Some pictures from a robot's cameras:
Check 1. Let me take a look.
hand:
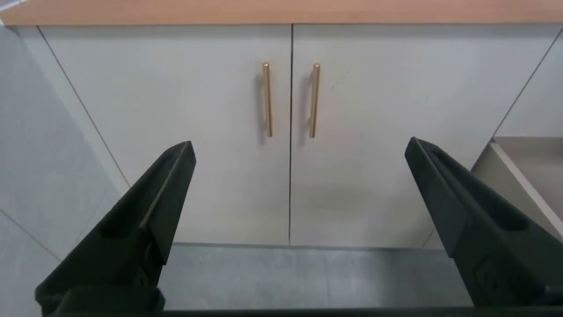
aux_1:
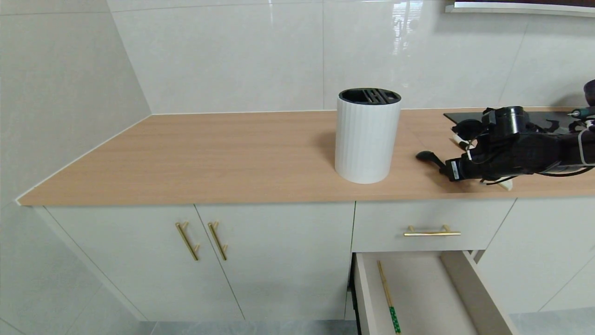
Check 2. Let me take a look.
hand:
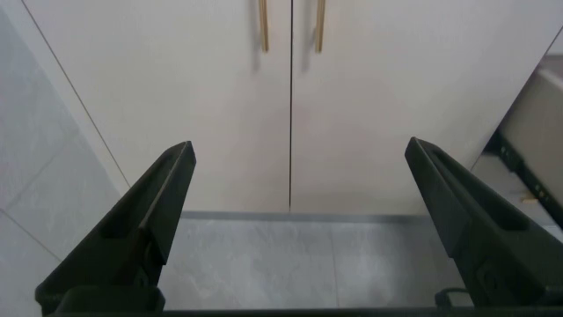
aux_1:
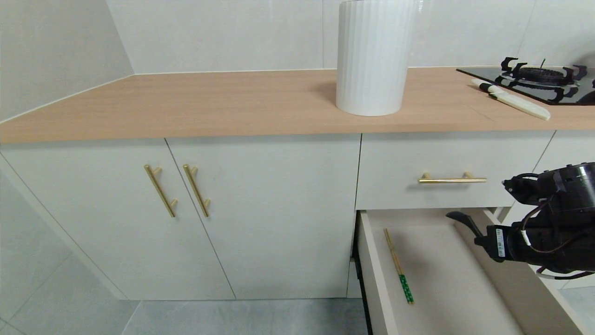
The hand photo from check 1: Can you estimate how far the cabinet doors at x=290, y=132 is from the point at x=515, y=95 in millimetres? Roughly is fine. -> 401
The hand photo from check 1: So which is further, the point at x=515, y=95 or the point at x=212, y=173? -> point at x=212, y=173
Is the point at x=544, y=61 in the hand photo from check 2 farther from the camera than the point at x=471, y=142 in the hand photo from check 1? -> no
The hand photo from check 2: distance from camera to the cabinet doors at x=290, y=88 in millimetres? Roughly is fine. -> 498
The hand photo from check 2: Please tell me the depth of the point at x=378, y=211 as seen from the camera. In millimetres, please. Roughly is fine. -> 741
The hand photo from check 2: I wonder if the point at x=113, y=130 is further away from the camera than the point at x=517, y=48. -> yes
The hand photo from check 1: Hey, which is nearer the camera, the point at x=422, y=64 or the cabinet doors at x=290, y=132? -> point at x=422, y=64
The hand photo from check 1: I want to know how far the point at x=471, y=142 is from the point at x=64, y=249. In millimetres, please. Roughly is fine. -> 817
